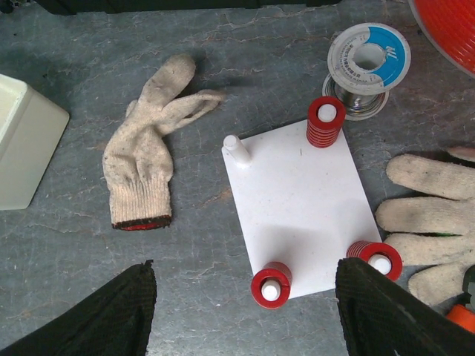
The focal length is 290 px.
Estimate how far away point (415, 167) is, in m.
0.261
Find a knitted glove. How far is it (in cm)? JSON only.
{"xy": [137, 165], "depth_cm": 30.3}
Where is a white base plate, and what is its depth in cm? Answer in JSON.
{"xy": [302, 207], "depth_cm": 27.3}
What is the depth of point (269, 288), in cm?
20.8
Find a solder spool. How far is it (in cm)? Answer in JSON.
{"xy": [368, 61], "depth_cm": 23.9}
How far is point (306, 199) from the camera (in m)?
0.273
